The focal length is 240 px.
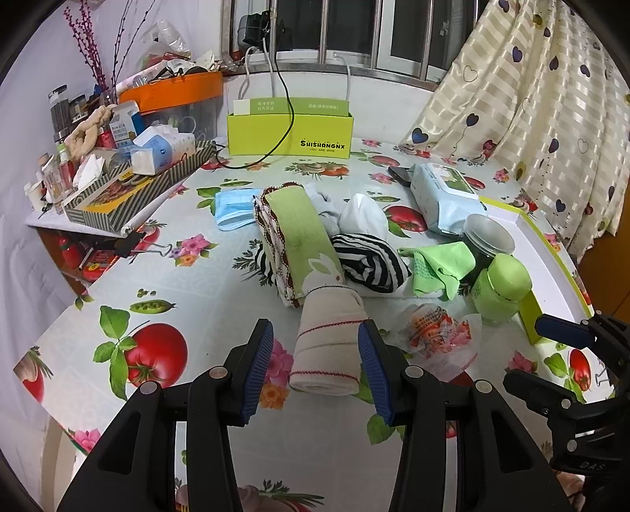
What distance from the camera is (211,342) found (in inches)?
7.11

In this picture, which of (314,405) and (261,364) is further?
(314,405)

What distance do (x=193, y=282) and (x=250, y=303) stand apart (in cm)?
6.8

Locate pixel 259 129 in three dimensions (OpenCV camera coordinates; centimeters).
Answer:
(-11.4, -28.4, 44.5)

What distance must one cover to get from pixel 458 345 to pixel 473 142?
0.654 m

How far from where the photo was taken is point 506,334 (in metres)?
0.191

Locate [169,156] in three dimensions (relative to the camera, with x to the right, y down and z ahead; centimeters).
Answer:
(-30.2, -22.6, 40.7)

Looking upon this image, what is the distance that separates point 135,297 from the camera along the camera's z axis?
8.00 inches

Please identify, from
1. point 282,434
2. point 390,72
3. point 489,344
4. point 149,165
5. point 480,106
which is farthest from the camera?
point 390,72

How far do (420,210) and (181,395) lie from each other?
1.238ft

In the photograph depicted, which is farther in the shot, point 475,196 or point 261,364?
point 475,196

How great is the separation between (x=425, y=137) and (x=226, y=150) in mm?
527

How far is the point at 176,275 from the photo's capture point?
230 mm

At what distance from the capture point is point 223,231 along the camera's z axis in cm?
28.5

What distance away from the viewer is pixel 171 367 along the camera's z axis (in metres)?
0.159

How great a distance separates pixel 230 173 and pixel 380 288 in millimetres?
351

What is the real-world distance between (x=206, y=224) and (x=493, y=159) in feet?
2.436

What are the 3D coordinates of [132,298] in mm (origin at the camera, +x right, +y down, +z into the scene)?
(-190, 36, 202)

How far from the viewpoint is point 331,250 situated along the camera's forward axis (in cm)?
20.7

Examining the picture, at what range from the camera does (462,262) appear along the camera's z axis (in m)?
0.231

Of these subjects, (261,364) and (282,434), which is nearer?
(261,364)

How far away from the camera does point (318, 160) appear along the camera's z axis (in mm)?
471

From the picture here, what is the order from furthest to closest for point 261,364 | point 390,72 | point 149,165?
point 390,72, point 149,165, point 261,364
